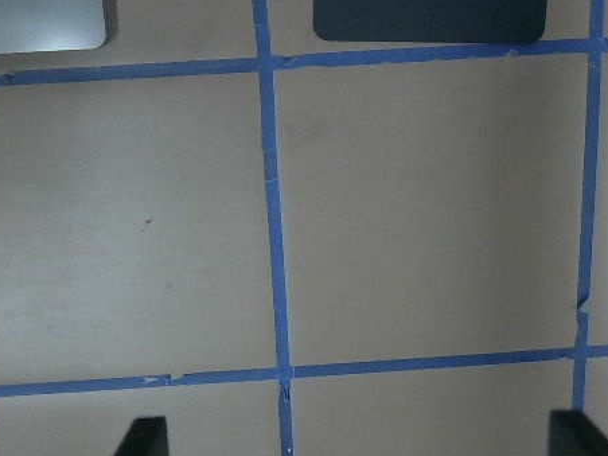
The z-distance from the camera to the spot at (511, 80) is 450 millimeters.
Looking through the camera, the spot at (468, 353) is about 505 millimeters away.
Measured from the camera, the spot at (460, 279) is 488 millimeters away.
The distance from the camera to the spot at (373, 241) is 479 millimeters.
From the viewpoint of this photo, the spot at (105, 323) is 489 millimeters away.
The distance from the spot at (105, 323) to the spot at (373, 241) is 216 millimeters.
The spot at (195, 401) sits 508 millimeters from the camera.
